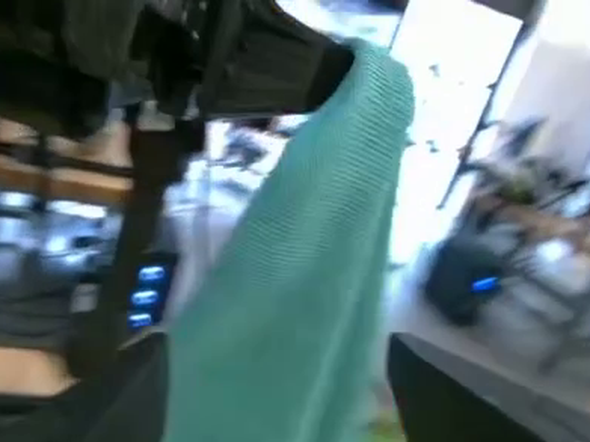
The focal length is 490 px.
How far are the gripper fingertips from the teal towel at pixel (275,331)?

82 millimetres

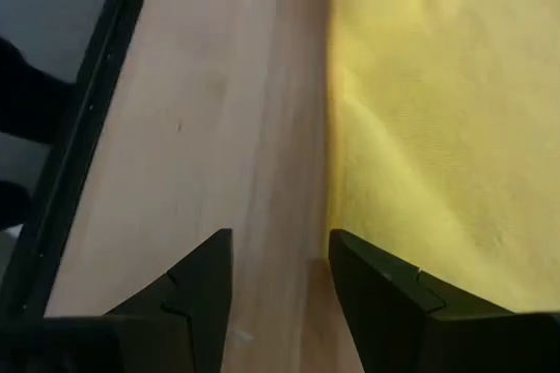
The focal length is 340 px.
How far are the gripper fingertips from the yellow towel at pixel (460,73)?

115 millimetres

